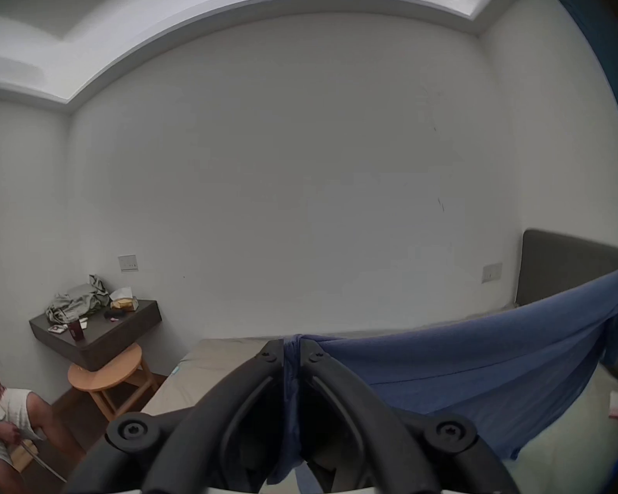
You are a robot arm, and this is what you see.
Who is nearer to the camera, the spot at [265, 365] or the spot at [351, 262]?
the spot at [265, 365]

Who is nearer to the camera, the spot at [152, 343] or the spot at [397, 170]?
the spot at [397, 170]

How far would I have to move to get from the spot at [152, 343] to the spot at [320, 216] in a straight line? (in inches) Roughly is fine. Write numbers in words.
fifty-five inches

How far is the spot at [287, 217] from me, looking through this camera? (in inches) Roughly is fine. Write numbers in words.
forty inches

Determine the distance from the spot at [265, 365] to the spot at [115, 344]. (in inches) Roughly is fine. Write numbers in words.
forty-seven inches

The spot at [115, 344] closer than 51 inches to the lens? (yes/no)
yes

